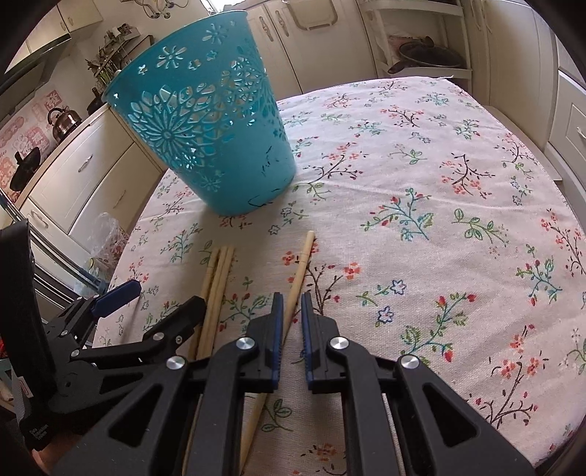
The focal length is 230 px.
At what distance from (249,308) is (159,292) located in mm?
103

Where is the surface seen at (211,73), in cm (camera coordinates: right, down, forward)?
(-5.0, -10.4, 10.0)

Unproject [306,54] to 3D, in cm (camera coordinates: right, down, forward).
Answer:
(5.8, -84.0, 72.6)

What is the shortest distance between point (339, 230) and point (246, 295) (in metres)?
0.078

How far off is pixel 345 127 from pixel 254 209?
144 mm

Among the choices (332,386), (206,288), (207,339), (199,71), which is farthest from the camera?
(206,288)

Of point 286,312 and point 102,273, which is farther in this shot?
point 102,273

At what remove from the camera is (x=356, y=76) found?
0.789m

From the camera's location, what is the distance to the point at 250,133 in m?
0.146

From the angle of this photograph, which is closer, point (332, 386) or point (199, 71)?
point (332, 386)

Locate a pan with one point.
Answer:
(425, 55)

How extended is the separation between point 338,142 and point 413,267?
0.156 metres

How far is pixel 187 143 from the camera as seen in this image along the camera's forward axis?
0.429ft

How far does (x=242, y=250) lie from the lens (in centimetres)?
17.5

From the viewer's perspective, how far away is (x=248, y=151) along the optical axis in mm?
155

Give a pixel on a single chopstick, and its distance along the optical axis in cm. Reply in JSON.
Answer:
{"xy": [299, 275], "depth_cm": 14.3}

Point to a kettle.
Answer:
(64, 119)

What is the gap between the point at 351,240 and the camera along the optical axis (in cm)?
14.6

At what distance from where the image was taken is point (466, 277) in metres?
0.101

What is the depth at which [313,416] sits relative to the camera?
0.296 ft
